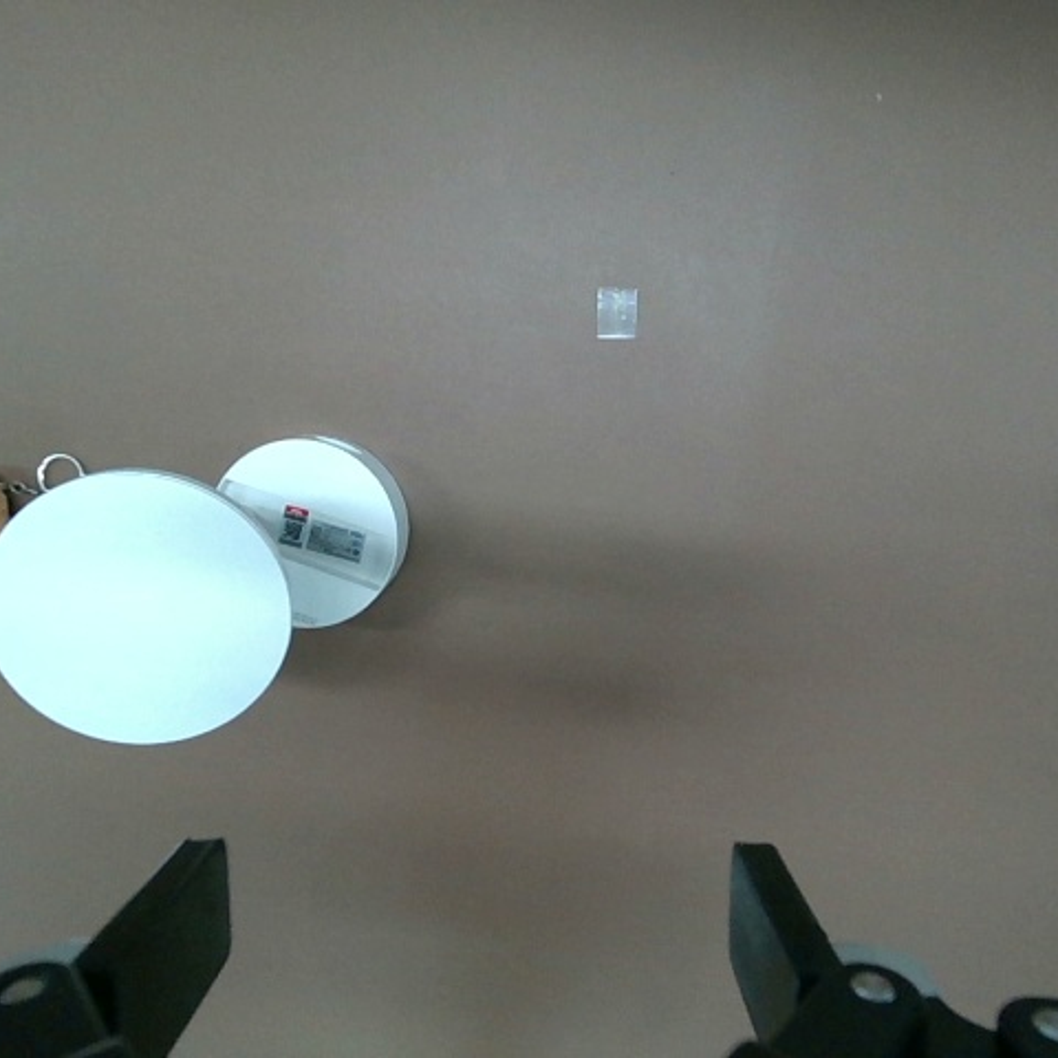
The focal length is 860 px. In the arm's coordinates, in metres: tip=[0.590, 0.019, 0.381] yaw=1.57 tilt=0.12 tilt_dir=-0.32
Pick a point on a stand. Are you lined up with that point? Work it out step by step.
Stand: pixel (133, 602)
Where the gripper would land: (543, 511)
Gap right in the image ~ -0.157 m
Gap up in the image ~ 0.003 m
Image right, in the arm's axes = (cos(yaw), sin(yaw)) = (cos(1.57), sin(1.57)) = (0.001, 1.000)
Image up, in the arm's axes = (-sin(yaw), cos(yaw)) = (-1.000, 0.001)
Move = gap right * image right + gap up * image up = -0.157 * (0.001, 1.000) + 0.003 * (-1.000, 0.001) = (-0.003, -0.157) m
Goal = tip + move = (0.590, 0.019) + (-0.003, -0.157) = (0.587, -0.138) m
Length of the move = sqrt((-0.003)**2 + (-0.157)**2) = 0.157 m
Lined up (within 0.02 m)? 0.157 >= 0.02, so no
